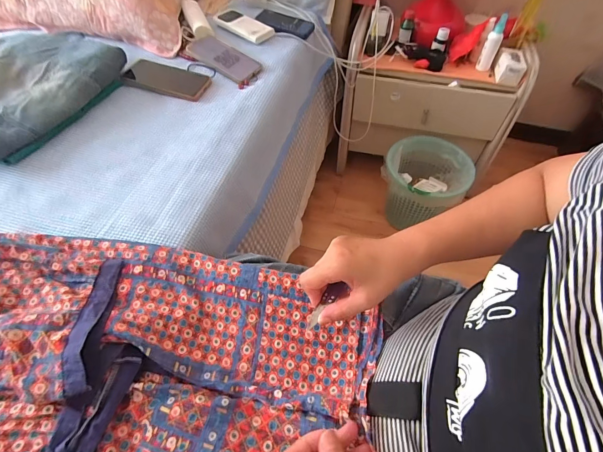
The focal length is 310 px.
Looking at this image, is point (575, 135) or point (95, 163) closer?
point (95, 163)

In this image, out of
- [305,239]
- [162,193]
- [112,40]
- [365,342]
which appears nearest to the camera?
[365,342]

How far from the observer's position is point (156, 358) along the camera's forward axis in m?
0.353

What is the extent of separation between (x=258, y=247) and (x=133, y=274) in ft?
0.917

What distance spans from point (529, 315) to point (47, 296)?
19.41 inches

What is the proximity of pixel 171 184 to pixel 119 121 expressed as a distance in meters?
0.190

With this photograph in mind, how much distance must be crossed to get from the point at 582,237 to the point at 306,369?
0.291 meters

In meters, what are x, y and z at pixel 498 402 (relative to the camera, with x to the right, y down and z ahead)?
(0.125, 0.112, 0.191)

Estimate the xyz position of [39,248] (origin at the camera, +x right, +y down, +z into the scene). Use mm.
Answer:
(-336, 29, 424)

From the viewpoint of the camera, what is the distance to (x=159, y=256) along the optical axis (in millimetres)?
426

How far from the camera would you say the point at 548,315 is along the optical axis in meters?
0.191

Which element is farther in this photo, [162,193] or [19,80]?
[19,80]

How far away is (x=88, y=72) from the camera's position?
598mm

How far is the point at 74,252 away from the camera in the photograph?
0.425 meters

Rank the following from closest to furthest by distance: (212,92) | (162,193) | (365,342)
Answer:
(365,342) < (162,193) < (212,92)

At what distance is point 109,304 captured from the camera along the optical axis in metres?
0.388

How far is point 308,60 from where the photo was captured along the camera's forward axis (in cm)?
80.4

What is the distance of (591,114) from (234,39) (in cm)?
137.1

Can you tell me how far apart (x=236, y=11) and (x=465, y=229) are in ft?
2.654

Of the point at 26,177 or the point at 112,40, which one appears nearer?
the point at 26,177

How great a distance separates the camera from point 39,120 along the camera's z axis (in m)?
0.550

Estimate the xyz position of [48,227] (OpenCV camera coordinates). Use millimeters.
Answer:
(-357, 2, 466)

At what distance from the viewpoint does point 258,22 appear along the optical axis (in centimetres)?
77.7
